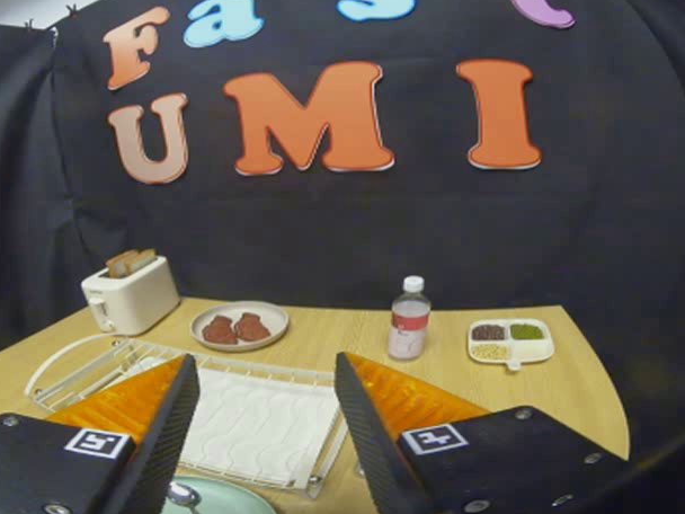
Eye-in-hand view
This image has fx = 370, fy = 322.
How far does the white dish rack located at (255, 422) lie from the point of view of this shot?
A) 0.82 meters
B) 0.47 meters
B) 0.47 meters
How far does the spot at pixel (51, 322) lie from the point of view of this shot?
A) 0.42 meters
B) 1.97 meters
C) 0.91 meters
C) 0.91 meters
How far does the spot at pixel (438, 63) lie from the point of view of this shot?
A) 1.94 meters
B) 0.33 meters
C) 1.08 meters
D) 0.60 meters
D) 0.60 meters
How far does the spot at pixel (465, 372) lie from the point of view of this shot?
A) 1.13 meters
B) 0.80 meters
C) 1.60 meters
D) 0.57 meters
D) 0.57 meters
